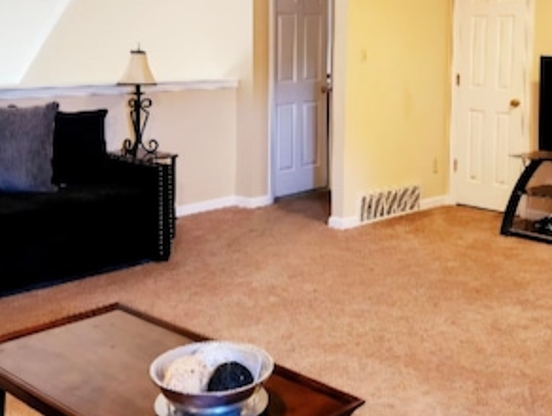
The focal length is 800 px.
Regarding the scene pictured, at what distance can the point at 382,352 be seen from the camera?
3.51m

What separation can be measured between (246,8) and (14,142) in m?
2.31

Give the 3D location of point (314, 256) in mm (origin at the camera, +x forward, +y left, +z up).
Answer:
(4989, -242, -288)

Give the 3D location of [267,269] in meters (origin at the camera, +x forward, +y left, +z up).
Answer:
(4.73, 0.04, -0.35)

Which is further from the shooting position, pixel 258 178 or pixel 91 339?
pixel 258 178

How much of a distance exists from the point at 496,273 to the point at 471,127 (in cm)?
190

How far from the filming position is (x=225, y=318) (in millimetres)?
3923

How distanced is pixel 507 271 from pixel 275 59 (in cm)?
266

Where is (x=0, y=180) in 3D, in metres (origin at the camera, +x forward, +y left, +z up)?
(4.55, 1.51, 0.16)

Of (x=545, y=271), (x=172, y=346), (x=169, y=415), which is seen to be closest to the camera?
(x=169, y=415)

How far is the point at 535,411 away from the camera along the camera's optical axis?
2.96 meters

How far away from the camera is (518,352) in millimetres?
3491

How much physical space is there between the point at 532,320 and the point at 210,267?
6.07 feet

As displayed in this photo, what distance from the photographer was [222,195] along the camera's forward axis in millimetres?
6409

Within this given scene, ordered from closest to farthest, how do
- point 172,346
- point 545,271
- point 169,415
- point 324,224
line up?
point 169,415 < point 172,346 < point 545,271 < point 324,224

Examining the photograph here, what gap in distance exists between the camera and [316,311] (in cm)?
403

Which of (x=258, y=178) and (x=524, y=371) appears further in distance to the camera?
(x=258, y=178)

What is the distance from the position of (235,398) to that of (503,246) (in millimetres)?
3597

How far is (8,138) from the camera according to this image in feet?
14.9

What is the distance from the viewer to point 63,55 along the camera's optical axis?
756 cm

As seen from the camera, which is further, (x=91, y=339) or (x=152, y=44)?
(x=152, y=44)

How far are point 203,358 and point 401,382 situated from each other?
52.4 inches

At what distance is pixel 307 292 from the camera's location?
4.32 metres
